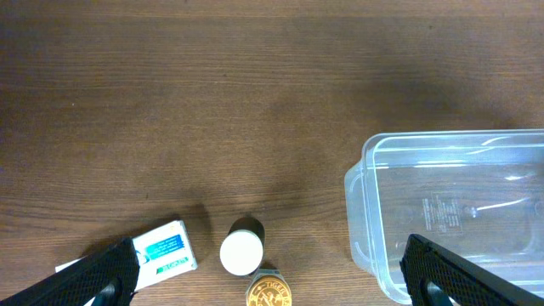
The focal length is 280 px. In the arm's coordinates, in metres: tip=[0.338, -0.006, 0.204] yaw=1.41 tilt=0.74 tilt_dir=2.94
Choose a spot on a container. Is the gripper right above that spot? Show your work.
Container: pixel (446, 186)
Spot straight below the gripper: (265, 242)
Offset right in the picture ≈ 0.215 m
Offset up in the picture ≈ 0.061 m
Picture right, in the arm's axes = (cos(yaw), sin(yaw)) = (cos(1.41), sin(1.41)) = (0.160, 0.987)
Picture up, in the arm's axes = (-sin(yaw), cos(yaw)) = (-0.987, 0.160)
Move = offset right × picture right + offset up × picture up = 0.215 × (0.160, 0.987) + 0.061 × (-0.987, 0.160) = (-0.026, 0.222) m
Goal = tip + move = (0.338, -0.006) + (-0.026, 0.222) = (0.312, 0.216) m
Distance to move = √((-0.026)² + 0.222²) = 0.224 m
Lined up (within 0.02 m)? 0.224 ≥ 0.02, so no
